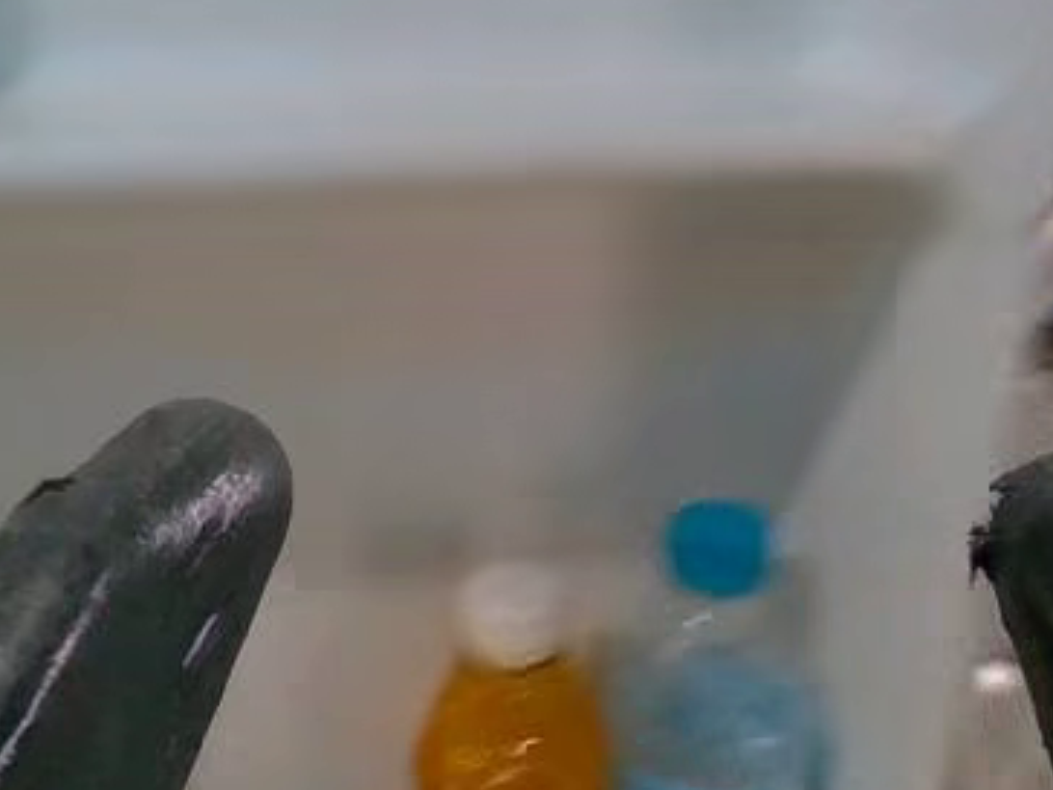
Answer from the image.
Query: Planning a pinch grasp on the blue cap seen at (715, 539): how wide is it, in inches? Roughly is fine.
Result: 1
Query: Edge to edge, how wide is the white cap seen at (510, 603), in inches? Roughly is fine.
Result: 1
